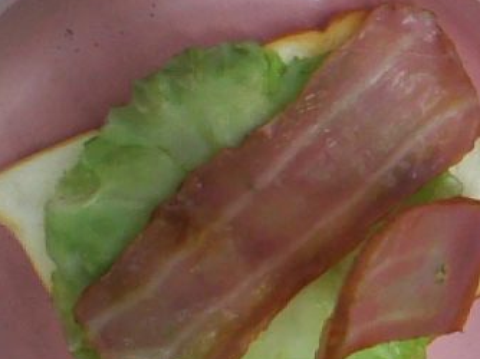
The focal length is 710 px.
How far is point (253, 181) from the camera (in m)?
0.192
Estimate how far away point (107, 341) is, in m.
0.180
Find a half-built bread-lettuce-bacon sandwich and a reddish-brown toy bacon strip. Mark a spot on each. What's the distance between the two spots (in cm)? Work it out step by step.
Half-built bread-lettuce-bacon sandwich: at (193, 233), depth ≈ 18.7 cm
Reddish-brown toy bacon strip: at (259, 220), depth ≈ 19.1 cm
Difference in the image plane ≈ 1.7 cm
Depth difference = 19.1 - 18.7 = 0.4 cm
Distance = √(difference in the image plane² + depth difference²) = √(1.7² + 0.4²) = 1.7 cm
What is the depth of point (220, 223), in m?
0.189
